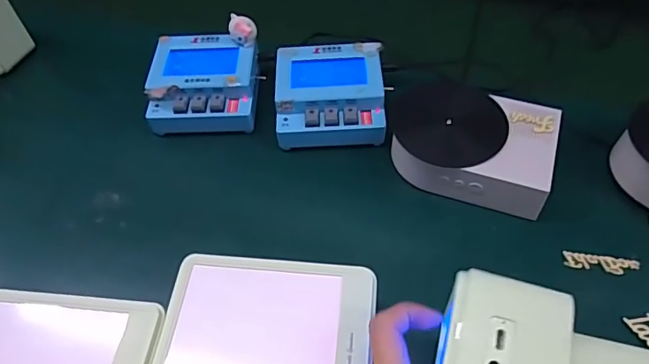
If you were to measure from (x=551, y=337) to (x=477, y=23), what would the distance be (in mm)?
461

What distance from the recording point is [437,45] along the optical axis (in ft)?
1.985

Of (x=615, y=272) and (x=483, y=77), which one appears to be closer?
(x=615, y=272)

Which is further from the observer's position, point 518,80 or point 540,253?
point 518,80

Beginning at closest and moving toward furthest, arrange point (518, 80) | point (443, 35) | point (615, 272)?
point (615, 272)
point (518, 80)
point (443, 35)

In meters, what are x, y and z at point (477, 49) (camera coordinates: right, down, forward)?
(0.174, -0.151, 0.558)

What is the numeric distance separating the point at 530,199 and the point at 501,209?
2.4 cm

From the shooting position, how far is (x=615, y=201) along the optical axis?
422mm

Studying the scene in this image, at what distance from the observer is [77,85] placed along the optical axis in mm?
561

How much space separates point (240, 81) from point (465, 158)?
0.720ft

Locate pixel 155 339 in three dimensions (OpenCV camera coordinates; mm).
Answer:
(-111, 104, 324)

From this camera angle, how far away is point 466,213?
429 millimetres

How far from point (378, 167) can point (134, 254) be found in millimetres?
230

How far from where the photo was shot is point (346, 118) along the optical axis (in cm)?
45.4

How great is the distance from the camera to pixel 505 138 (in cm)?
41.5

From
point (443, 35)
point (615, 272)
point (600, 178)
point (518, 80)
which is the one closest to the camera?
point (615, 272)

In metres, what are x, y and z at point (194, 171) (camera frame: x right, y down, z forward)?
(-0.123, -0.010, 0.466)

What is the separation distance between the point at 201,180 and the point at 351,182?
0.141m

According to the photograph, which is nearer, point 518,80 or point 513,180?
point 513,180

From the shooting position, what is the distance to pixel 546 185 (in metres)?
0.387

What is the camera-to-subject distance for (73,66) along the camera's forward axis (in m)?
0.587

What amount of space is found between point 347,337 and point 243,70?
0.280m

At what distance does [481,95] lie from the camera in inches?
17.40
